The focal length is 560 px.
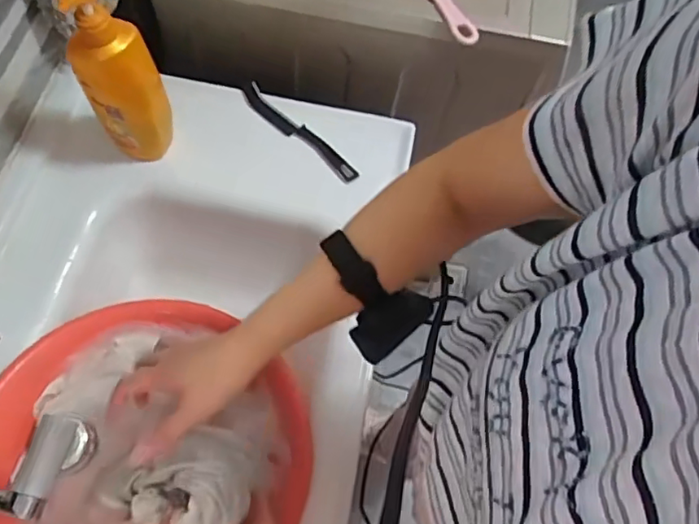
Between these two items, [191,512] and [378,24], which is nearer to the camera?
[191,512]

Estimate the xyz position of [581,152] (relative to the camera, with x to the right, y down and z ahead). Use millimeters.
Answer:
(122, -59, 304)

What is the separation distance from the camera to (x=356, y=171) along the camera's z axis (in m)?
0.751

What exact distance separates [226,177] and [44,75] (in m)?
0.286

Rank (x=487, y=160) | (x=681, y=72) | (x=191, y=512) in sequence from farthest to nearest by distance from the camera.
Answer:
(x=191, y=512) → (x=487, y=160) → (x=681, y=72)

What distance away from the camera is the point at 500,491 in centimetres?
30.9

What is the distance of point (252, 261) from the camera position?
76.7 cm

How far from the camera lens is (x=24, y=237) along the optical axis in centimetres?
70.0

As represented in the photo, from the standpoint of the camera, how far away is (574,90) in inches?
11.67

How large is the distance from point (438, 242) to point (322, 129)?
0.370m

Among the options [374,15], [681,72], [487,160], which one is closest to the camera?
[681,72]

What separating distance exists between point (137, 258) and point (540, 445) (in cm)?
61.9

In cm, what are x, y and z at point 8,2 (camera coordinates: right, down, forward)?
(-40.9, -31.1, 63.2)

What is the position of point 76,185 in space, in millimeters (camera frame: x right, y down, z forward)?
(-358, -102, 710)

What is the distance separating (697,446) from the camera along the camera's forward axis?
0.719 feet

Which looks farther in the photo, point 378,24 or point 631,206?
point 378,24

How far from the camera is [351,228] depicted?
0.461 metres

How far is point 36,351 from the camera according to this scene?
2.138ft

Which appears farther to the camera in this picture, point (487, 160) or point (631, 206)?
point (487, 160)

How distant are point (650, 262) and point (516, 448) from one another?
0.118 m

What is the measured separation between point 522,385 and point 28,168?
644 mm

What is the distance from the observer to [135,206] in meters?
0.740

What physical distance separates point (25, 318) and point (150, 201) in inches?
8.78
